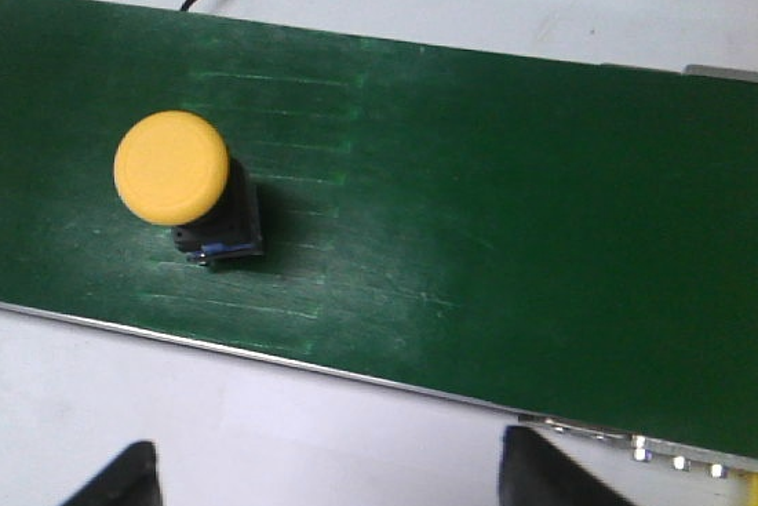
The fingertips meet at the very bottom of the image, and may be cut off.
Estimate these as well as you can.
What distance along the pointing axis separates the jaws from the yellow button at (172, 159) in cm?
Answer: Still 12.5 centimetres.
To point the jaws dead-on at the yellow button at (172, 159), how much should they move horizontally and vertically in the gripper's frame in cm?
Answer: Shift 5.3 centimetres to the left and 3.6 centimetres up.
